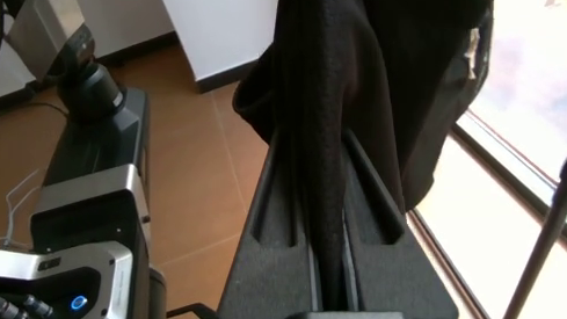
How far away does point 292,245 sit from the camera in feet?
0.295

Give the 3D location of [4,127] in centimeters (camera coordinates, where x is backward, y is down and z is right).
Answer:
(-245.0, -21.6, -185.4)

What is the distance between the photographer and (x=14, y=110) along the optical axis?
257.5cm

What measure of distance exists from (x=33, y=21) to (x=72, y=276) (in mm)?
323

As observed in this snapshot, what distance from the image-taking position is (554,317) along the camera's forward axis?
3.406 ft

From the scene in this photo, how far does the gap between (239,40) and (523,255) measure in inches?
67.63

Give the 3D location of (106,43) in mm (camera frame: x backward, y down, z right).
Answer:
(-2484, -785, -1196)

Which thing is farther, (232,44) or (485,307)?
(232,44)

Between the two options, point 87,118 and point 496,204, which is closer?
point 87,118

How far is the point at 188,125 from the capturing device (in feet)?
6.438

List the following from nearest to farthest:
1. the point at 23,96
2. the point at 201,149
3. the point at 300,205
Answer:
the point at 300,205 < the point at 201,149 < the point at 23,96

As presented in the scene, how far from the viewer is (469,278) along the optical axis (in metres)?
1.162

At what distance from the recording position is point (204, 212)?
1.528 meters

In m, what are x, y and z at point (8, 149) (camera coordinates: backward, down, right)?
(-2.236, -0.064, -1.660)

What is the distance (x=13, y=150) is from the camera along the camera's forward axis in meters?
2.223

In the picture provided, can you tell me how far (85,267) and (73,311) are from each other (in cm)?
4.8

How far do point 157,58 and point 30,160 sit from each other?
102.3cm

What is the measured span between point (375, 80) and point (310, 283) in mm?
86

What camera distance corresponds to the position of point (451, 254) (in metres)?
1.225

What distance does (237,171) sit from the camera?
5.463 feet

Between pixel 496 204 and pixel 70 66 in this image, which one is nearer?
pixel 70 66

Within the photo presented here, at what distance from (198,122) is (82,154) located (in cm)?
142.6

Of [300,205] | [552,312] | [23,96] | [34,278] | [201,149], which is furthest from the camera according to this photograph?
[23,96]
